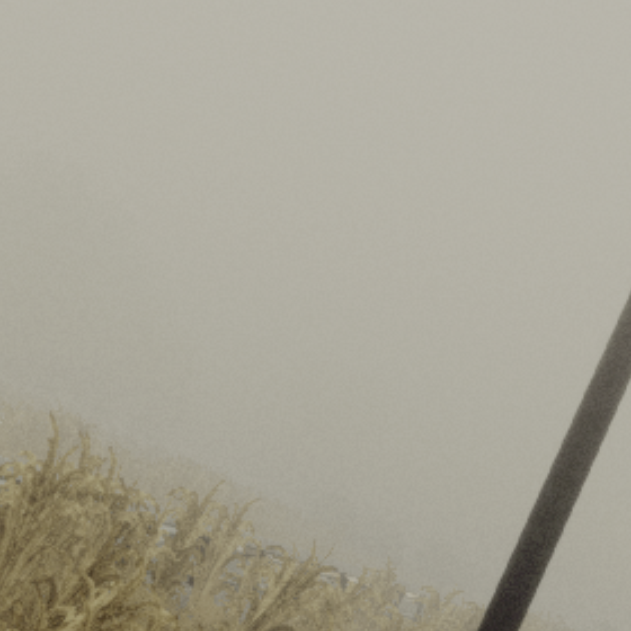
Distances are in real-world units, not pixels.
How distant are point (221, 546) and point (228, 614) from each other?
1.08m

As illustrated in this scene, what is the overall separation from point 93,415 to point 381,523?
25371 mm

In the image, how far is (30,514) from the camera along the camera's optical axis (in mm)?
5861

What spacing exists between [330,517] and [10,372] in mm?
28231

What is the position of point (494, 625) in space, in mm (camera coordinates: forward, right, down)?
(5400, 1371, 2413)

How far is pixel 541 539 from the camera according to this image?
555cm

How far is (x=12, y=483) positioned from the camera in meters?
5.91
